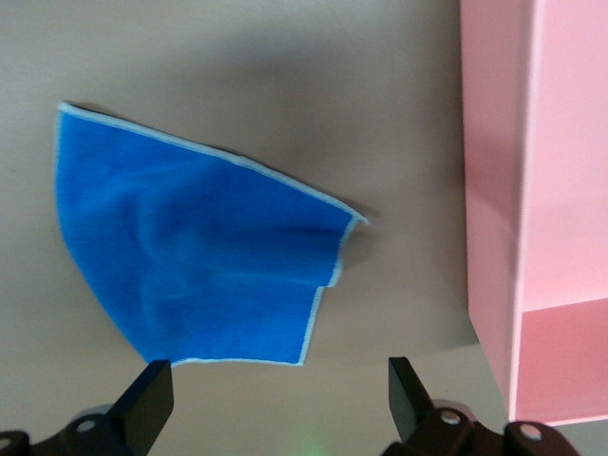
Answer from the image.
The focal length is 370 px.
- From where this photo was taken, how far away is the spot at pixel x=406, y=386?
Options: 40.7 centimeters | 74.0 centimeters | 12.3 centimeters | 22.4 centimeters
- 12.3 centimeters
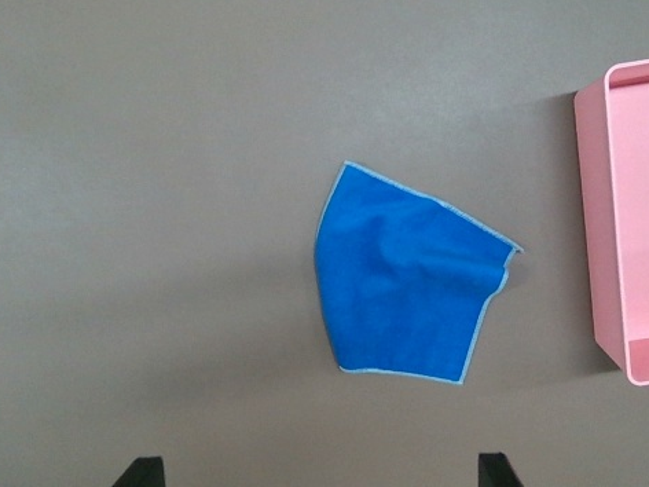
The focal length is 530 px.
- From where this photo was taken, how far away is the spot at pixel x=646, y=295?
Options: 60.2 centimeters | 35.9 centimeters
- 60.2 centimeters
